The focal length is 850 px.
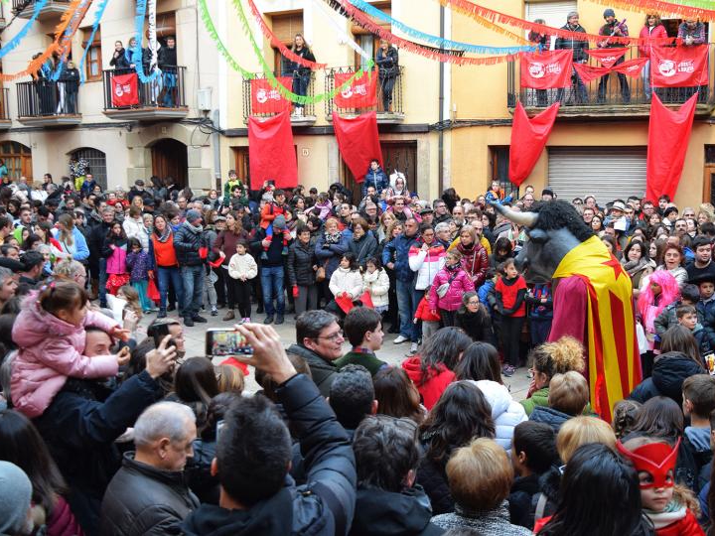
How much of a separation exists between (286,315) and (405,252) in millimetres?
2759

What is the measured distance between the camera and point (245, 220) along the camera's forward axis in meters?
12.8

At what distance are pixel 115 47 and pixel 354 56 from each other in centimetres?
661

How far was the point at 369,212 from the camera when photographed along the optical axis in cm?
1362

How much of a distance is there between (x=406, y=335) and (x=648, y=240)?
11.3 ft

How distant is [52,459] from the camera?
3.67 metres

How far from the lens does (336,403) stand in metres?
3.75

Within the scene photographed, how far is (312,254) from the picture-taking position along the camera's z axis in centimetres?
1212

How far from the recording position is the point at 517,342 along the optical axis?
9953 millimetres

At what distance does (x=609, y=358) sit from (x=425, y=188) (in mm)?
13377

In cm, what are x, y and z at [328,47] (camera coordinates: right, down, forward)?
(-67, -508, 1961)

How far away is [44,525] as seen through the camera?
3.40 metres

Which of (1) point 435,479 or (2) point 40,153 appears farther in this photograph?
(2) point 40,153

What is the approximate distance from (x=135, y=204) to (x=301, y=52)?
21.6 ft

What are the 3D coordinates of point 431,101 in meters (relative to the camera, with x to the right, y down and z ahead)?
(1.61, -3.63, 18.53)

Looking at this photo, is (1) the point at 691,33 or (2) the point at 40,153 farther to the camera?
(2) the point at 40,153

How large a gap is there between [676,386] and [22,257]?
22.8ft

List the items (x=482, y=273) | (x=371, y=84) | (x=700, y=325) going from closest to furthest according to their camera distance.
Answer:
1. (x=700, y=325)
2. (x=482, y=273)
3. (x=371, y=84)

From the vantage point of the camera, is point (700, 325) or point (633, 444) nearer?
point (633, 444)

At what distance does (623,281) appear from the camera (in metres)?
5.72

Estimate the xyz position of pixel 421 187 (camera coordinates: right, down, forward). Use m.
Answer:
(1.42, -1.80, 18.88)

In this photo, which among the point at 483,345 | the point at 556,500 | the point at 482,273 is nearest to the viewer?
the point at 556,500

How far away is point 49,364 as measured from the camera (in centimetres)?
405
